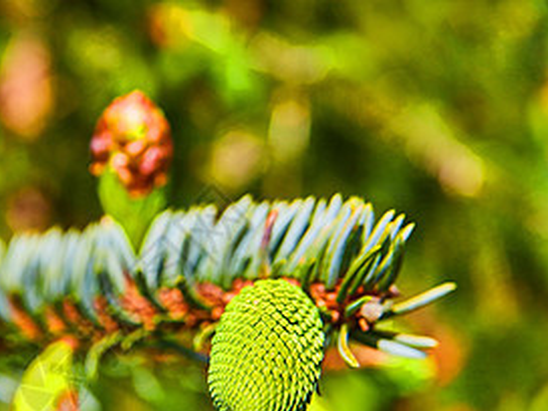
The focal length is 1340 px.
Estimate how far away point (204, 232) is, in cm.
23.3
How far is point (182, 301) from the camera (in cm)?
24.0
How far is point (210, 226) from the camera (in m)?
0.231
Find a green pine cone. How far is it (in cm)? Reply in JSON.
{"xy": [266, 359], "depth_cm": 20.5}
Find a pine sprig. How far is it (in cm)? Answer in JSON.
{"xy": [129, 287], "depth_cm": 24.1}
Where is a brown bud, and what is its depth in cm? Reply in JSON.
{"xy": [133, 144], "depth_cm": 24.3}
